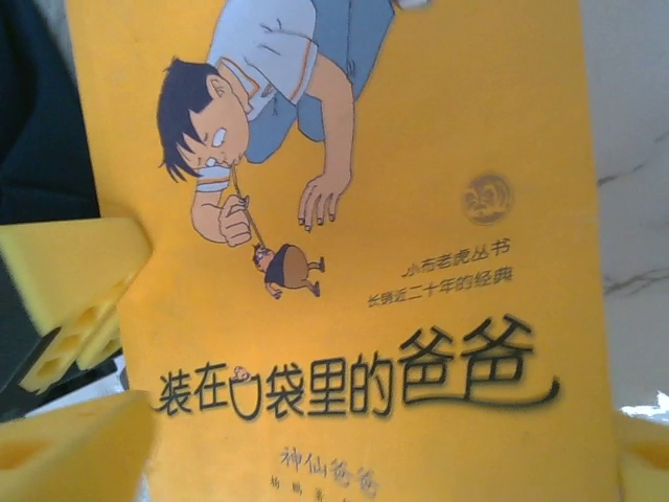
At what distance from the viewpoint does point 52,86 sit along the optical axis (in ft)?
0.756

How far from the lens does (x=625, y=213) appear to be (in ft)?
0.317

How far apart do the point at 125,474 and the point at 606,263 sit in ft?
0.391

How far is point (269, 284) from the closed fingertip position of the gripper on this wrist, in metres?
0.036

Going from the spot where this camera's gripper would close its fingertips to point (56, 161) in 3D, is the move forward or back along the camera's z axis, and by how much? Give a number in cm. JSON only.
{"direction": "forward", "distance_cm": 13.3}

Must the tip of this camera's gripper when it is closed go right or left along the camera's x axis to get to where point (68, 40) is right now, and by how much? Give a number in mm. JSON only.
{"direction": "left", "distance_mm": 161}

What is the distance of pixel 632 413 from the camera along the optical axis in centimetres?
10.4

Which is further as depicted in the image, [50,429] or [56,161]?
[56,161]

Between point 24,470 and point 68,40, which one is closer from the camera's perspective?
point 24,470

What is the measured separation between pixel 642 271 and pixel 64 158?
0.269 m

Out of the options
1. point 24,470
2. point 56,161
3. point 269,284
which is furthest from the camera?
point 56,161

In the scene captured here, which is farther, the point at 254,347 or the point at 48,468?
the point at 254,347

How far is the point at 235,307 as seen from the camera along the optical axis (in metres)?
0.116

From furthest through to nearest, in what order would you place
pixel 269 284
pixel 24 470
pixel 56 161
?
pixel 56 161
pixel 269 284
pixel 24 470

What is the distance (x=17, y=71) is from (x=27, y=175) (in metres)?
0.061

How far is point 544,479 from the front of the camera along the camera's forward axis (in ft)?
0.240

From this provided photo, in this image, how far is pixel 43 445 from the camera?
0.229 ft

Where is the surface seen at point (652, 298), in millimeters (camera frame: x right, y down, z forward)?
(76, 12, 97)

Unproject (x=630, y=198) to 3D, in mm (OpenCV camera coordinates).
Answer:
(69, -12, 95)

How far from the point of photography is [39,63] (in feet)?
0.755

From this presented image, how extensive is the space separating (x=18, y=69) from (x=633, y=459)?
0.308 metres

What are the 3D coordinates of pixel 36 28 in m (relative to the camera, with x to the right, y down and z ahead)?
(-0.177, -0.131, 0.239)

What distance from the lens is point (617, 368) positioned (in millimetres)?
105

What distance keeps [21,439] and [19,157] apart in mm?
202

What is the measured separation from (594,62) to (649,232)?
0.042m

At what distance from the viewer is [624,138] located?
0.306ft

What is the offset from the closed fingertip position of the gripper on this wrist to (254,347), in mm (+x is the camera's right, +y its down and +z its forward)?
(-23, -9, 18)
